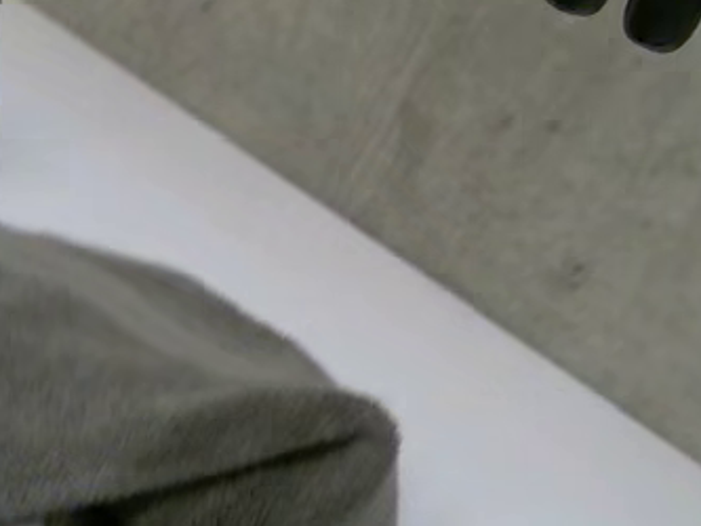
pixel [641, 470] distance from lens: 0.607 m
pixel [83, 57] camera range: 0.797 m
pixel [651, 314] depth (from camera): 0.668 m
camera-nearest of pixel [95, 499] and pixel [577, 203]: pixel [95, 499]
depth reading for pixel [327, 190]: 0.766 m
